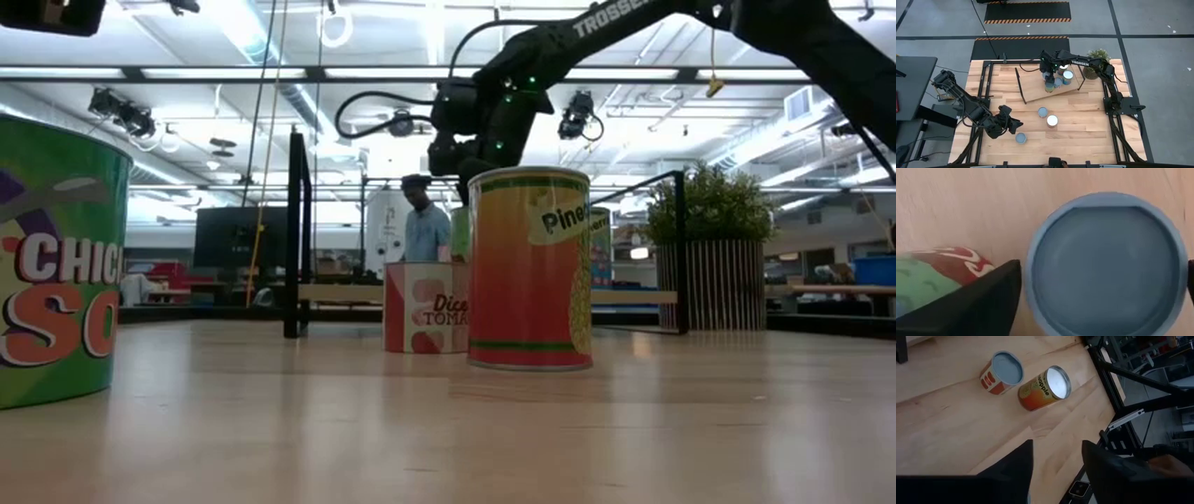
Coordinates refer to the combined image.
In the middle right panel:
Which way should the end effector shift to line up with the green-labelled can at x=907, y=275, left or right?
left
